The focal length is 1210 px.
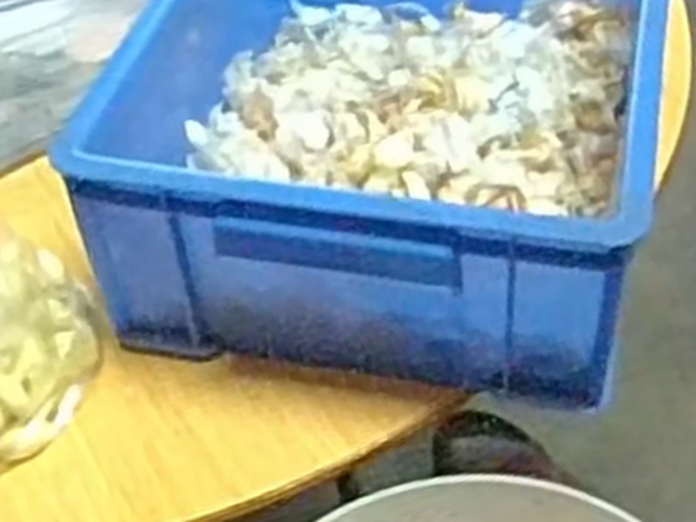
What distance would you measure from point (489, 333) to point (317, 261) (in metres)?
0.09

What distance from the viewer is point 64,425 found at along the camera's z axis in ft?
1.97

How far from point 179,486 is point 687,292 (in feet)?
2.98

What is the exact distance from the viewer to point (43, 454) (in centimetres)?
59.3

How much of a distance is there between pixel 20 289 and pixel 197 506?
0.15 metres

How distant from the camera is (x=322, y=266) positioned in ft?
1.83

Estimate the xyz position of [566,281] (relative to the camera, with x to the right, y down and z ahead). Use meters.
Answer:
(0.097, 0.009, 0.535)

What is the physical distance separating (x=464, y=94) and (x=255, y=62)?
132mm

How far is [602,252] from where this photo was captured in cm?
49.8

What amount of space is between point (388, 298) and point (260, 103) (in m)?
0.19

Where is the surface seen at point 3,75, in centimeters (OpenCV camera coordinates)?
(-21.3, -11.5, 76.2)

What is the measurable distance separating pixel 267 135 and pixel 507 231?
0.737 ft

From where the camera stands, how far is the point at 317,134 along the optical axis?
0.70 meters

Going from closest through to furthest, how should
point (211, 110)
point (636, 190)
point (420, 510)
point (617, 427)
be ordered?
point (636, 190)
point (420, 510)
point (211, 110)
point (617, 427)

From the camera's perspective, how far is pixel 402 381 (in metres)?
0.61

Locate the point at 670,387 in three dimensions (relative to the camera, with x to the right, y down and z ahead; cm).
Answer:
(33.7, 13.2, 125.3)

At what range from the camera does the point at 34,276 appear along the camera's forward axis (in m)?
0.63

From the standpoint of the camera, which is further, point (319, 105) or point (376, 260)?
point (319, 105)

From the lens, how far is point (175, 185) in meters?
0.54

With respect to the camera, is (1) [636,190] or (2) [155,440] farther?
(2) [155,440]

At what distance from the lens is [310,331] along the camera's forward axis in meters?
0.60

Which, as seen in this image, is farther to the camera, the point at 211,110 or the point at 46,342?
the point at 211,110

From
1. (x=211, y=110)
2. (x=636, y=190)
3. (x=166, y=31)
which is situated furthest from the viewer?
(x=211, y=110)
